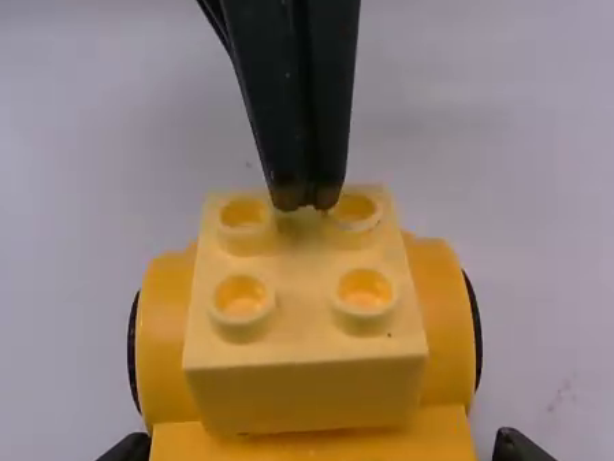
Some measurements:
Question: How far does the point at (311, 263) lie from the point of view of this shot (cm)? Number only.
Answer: 8.2

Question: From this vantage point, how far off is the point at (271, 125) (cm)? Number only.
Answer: 7.2

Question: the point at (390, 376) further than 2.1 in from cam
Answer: Yep.

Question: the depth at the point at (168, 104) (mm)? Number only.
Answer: 186

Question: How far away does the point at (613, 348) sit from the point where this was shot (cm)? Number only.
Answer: 11.6

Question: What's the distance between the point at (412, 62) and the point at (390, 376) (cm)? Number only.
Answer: 15.2

